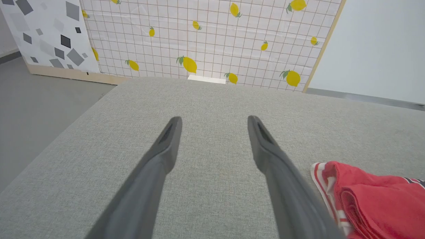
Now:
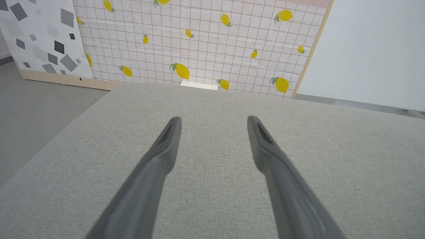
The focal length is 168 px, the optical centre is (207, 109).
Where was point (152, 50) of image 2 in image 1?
[158, 43]
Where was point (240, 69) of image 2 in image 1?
[249, 62]
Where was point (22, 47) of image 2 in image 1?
[29, 42]
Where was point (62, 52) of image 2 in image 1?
[69, 46]
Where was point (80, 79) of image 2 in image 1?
[87, 73]
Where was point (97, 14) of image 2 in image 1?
[103, 7]
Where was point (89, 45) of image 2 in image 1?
[95, 39]
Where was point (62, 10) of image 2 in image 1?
[67, 3]
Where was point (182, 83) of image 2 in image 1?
[189, 77]
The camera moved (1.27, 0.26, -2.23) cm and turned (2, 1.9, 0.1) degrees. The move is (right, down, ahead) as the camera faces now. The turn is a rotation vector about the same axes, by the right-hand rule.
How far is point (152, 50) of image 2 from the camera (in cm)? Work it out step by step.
Same point in image 1: (158, 43)
Lens distortion: small
Corrected for the turn = (158, 43) rotated by (-2, -1.9, -0.1) degrees = (152, 49)
Disparity in y = 49 − 50 = -1 px, too small to triangulate
Estimated depth ≈ 94.4 cm
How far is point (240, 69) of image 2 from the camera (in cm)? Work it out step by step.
Same point in image 1: (249, 62)
Lens distortion: small
Corrected for the turn = (249, 62) rotated by (-2, -1.9, -0.1) degrees = (243, 69)
Disparity in x = 243 − 240 = 3 px, too small to triangulate
Estimated depth ≈ 96.5 cm
